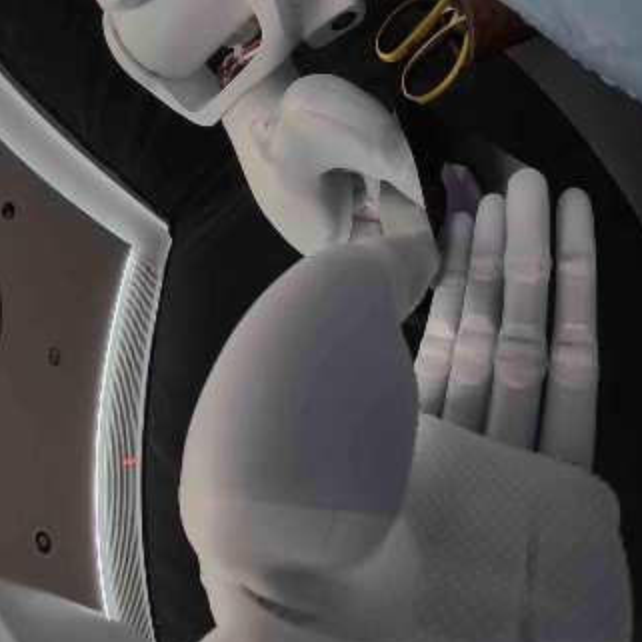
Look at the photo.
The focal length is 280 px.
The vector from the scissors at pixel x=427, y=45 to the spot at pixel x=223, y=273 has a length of 98.3 centimetres.
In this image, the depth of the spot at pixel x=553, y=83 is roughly 17.4 centimetres.
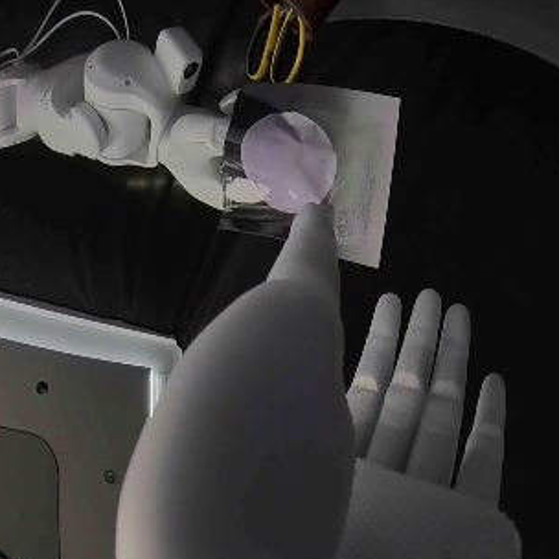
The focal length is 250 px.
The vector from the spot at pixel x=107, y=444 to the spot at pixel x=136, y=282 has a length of 73.2 centimetres.
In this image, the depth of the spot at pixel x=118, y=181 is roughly 104.5 centimetres.
